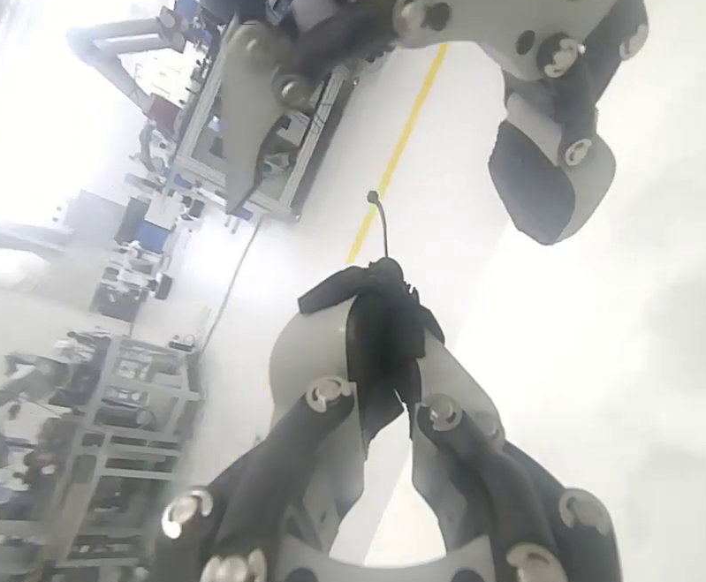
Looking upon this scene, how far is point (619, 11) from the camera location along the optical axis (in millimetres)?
110

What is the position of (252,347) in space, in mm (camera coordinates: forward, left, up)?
(3108, 753, -447)

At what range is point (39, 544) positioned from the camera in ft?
10.743

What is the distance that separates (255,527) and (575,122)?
0.453 ft

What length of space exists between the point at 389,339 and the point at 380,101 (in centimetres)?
275.5

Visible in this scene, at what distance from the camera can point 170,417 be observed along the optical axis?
3640 mm

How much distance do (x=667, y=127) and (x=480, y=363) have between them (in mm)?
243

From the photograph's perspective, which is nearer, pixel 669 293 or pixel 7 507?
pixel 669 293

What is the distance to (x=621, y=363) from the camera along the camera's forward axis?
10.18 inches

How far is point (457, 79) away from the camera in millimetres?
1897

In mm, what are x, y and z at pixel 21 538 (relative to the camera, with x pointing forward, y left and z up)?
(3292, 2581, -1964)

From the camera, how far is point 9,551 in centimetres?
320.0

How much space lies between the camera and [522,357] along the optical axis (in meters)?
0.327

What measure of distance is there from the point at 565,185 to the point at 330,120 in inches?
131.91

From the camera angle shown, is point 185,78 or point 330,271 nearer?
point 330,271

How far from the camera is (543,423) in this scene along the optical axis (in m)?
0.291

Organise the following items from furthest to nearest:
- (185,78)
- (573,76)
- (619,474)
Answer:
1. (185,78)
2. (619,474)
3. (573,76)
